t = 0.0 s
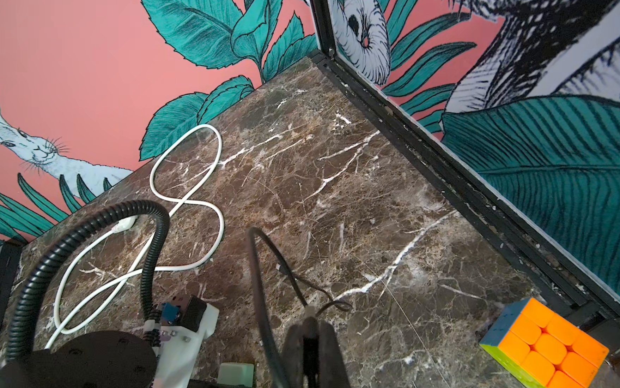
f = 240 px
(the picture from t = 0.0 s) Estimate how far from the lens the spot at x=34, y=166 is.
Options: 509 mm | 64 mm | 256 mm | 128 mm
509 mm
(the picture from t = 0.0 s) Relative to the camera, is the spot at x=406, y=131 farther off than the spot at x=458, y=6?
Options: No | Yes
Yes
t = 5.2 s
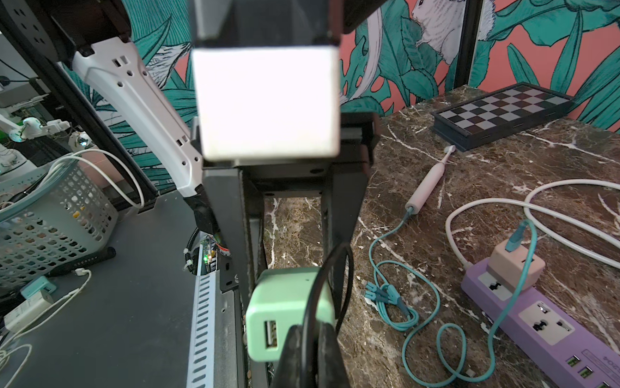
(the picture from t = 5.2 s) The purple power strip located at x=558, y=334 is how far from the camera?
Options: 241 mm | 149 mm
241 mm
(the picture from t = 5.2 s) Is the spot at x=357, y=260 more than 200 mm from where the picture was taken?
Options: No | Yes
Yes
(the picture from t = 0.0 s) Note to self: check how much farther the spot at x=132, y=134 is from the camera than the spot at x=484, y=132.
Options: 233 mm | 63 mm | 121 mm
233 mm
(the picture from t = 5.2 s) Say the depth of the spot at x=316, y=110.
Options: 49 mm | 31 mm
49 mm
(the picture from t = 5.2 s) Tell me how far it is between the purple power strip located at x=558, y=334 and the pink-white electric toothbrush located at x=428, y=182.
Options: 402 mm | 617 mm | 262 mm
262 mm
